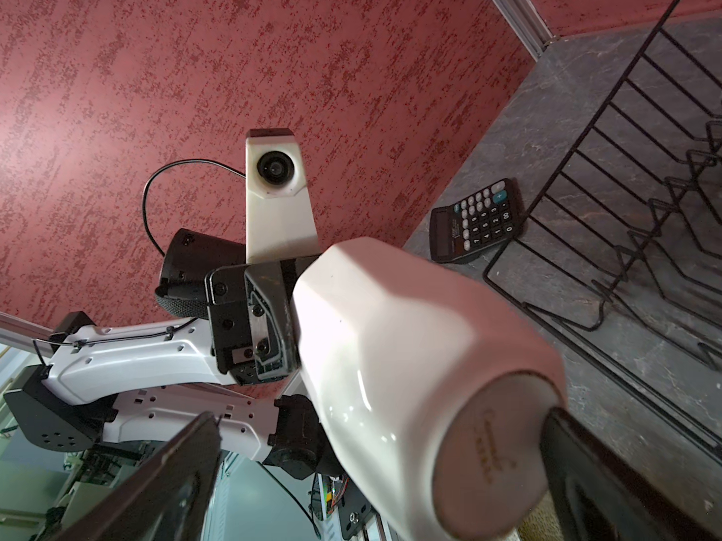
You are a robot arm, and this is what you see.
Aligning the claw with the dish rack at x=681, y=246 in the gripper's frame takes 300 mm right and 61 mm down.
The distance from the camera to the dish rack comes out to 320 mm.
